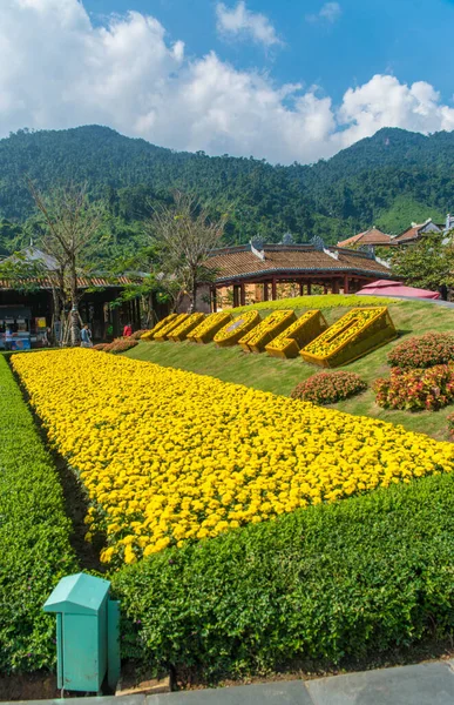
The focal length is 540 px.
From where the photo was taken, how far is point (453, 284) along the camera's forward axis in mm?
23891

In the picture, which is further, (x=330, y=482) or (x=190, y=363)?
(x=190, y=363)

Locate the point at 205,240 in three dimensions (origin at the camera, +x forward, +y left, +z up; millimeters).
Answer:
(23000, 894, 4745)

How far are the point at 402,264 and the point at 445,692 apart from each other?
27677 mm

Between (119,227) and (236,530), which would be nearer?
(236,530)

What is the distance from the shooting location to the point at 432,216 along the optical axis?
75.6 meters

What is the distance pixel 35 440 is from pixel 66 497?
1.07 meters

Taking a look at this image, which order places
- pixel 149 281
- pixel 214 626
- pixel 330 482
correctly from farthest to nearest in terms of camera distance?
pixel 149 281 > pixel 330 482 > pixel 214 626

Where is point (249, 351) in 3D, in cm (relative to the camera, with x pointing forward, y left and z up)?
(1249, -51, 1)

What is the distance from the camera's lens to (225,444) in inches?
211

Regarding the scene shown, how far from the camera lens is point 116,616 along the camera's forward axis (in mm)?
2680

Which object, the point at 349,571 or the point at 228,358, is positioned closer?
the point at 349,571

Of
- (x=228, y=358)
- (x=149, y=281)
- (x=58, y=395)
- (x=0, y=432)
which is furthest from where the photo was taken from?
(x=149, y=281)

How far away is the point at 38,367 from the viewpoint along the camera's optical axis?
13.5m

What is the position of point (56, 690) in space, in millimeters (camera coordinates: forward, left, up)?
(2697, 845, -1675)

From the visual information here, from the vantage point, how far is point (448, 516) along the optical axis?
337cm

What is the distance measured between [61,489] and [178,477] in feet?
3.12

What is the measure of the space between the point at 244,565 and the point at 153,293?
23.2 meters

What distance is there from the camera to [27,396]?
34.9 feet

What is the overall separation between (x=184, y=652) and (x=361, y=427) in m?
3.66

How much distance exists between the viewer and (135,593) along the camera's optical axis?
2.75 m

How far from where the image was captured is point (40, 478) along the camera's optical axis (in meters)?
4.53

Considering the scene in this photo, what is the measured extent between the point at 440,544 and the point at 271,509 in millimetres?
1138
